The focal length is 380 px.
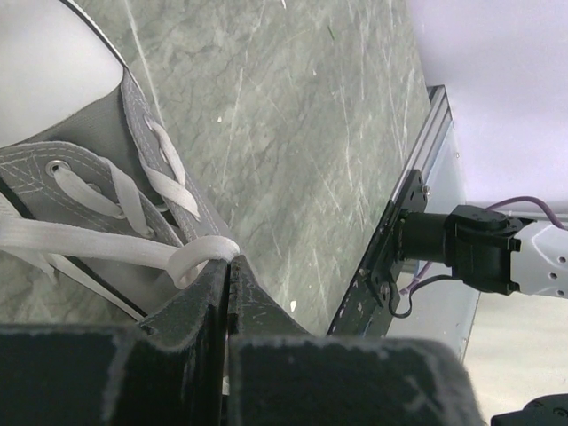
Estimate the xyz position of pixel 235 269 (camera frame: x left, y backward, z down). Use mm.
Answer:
(15, -120, 18)

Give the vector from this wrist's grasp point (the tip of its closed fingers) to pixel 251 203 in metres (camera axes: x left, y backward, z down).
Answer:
(0.005, -0.155, -0.026)

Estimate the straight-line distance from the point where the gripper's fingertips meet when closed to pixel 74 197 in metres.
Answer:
0.07

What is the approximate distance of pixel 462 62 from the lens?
0.62m

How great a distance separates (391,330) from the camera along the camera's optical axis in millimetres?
542

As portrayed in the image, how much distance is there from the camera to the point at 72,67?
0.15m

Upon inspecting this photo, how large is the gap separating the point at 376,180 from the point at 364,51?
0.15 metres

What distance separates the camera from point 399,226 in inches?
19.75

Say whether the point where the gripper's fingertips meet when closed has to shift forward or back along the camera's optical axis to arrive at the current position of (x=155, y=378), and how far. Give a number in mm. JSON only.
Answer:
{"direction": "back", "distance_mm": 107}

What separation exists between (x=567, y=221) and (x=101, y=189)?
2.669 feet

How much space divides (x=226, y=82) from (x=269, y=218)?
0.11 meters

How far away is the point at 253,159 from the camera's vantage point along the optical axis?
30.1cm

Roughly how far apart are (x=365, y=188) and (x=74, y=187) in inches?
13.99

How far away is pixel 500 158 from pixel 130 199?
2.348 feet

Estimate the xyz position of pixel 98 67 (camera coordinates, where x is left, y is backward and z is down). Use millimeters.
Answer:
(80, -157, -63)

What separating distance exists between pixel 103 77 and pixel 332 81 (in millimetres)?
273

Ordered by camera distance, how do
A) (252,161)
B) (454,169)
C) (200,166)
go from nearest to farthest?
(200,166)
(252,161)
(454,169)

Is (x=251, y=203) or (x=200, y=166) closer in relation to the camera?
(x=200, y=166)

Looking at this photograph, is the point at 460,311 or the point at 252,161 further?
the point at 460,311

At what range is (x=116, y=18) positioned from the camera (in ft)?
0.68

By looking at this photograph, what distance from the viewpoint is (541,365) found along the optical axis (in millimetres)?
1520

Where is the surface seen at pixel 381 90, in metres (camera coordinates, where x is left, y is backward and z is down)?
(-0.117, -0.479, -0.148)

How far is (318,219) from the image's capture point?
380 mm

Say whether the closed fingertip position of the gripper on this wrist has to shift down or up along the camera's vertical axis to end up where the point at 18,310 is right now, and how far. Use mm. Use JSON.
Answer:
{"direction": "down", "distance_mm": 29}

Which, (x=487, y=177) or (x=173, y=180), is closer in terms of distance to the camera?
(x=173, y=180)

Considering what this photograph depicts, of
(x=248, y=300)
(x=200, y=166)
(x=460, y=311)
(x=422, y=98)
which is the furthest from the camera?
(x=460, y=311)

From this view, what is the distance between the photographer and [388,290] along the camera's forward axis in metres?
0.50
